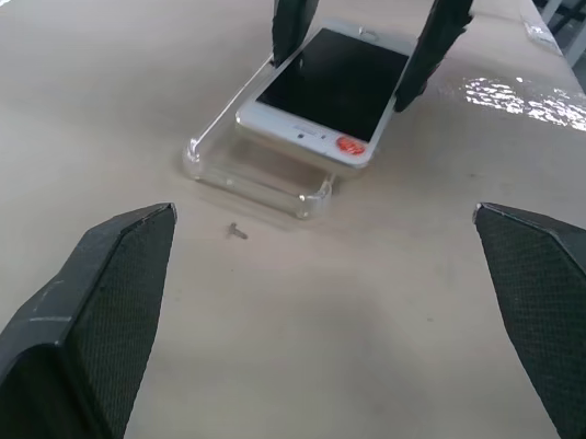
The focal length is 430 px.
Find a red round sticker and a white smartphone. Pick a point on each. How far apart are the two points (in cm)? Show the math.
Red round sticker: at (348, 145), depth ≈ 16.4 cm
White smartphone: at (326, 101), depth ≈ 18.3 cm
Offset in the image plane ≈ 2.2 cm
Depth offset = 18.3 - 16.4 = 1.9 cm
Distance = √(offset in the image plane² + depth offset²) = √(2.2² + 1.9²) = 2.9 cm
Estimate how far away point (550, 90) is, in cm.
26.4
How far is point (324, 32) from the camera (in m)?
0.23
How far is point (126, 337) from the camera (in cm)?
7.0
